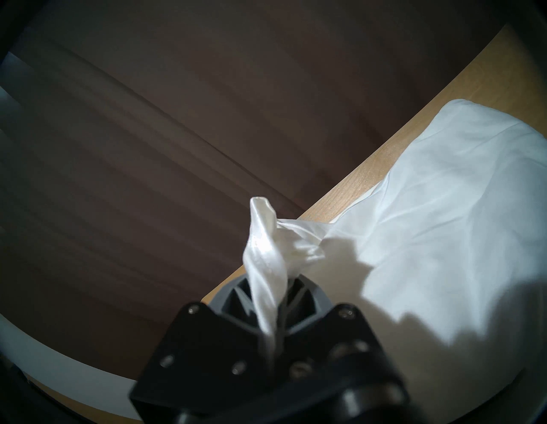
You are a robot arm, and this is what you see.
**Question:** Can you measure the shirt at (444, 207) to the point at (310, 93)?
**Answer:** approx. 65.3cm

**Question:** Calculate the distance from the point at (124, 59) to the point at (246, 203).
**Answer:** approx. 71.3cm

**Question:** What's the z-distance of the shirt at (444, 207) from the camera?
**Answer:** approx. 16.0cm

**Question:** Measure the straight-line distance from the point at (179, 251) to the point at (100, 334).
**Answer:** approx. 120.2cm

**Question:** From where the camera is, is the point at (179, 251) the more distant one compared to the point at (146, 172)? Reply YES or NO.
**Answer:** YES

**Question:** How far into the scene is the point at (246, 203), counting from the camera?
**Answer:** approx. 96.2cm

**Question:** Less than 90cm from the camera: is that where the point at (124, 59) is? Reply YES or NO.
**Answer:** YES

